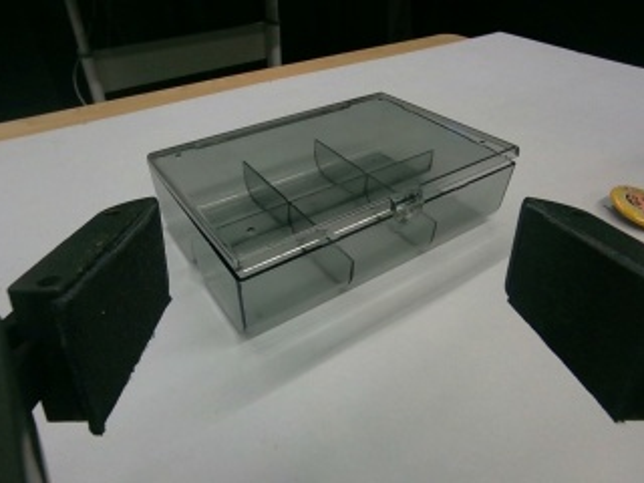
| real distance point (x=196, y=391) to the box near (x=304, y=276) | 7 centimetres. |
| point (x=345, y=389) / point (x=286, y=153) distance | 17 centimetres. |
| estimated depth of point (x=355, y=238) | 21 centimetres. |
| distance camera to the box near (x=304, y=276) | 21 centimetres. |
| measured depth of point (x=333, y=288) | 23 centimetres. |
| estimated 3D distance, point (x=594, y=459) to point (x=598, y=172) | 25 centimetres. |
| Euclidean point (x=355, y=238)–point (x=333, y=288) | 3 centimetres. |
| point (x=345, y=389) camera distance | 19 centimetres. |
